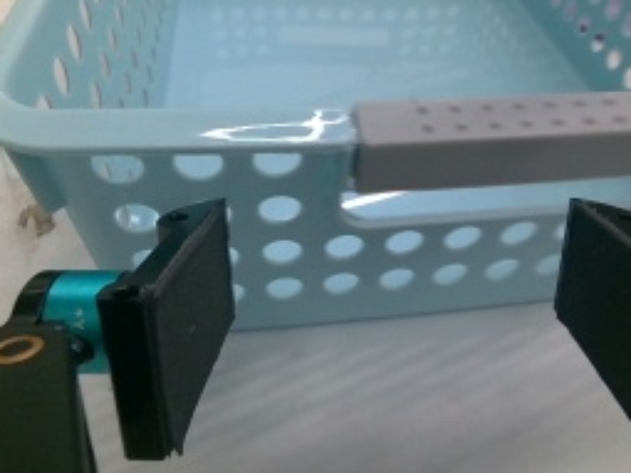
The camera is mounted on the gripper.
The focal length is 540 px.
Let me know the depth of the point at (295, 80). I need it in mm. 254
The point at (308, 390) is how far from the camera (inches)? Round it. 6
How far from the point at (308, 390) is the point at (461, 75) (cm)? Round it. 18
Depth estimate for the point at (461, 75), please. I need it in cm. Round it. 26
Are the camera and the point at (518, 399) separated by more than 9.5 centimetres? Yep
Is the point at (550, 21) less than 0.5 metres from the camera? Yep
